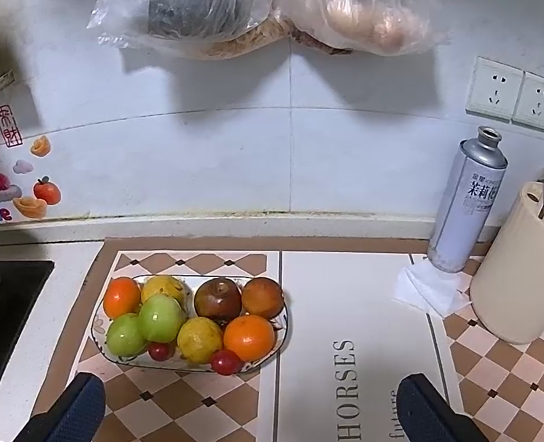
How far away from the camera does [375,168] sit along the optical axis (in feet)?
1.796

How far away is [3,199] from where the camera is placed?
57.9 centimetres

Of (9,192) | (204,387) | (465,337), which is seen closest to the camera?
(204,387)

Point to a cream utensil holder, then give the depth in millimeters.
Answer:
(536,269), 370 millimeters

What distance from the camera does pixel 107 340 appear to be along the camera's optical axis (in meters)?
0.411

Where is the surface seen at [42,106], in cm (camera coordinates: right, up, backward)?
(-35.9, 19.9, -46.6)

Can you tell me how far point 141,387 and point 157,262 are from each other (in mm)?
231

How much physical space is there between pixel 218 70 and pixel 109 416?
47.6 centimetres

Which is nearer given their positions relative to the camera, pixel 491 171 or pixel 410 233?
pixel 491 171

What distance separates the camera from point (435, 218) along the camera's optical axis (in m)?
0.603

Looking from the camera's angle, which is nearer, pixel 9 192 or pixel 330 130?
pixel 330 130

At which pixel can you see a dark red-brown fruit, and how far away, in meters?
(218, 299), 0.443 meters

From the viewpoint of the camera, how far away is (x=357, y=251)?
59.7 centimetres

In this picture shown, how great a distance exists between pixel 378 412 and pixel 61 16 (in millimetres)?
675

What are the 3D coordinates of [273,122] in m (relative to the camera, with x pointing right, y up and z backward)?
(0.004, 0.143, -0.505)

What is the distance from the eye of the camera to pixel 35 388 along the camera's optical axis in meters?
0.387

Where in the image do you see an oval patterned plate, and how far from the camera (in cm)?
[99,339], 43.3 cm

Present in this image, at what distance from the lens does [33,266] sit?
57.8 centimetres

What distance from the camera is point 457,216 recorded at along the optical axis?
498 millimetres

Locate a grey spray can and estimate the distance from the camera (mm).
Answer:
(467, 200), 473 mm

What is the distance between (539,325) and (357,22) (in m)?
0.468
